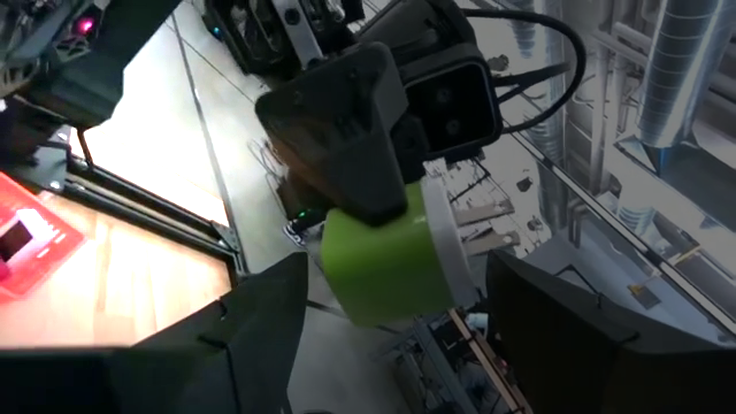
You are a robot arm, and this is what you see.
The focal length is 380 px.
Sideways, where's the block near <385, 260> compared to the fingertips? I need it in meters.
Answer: left: 0.005 metres
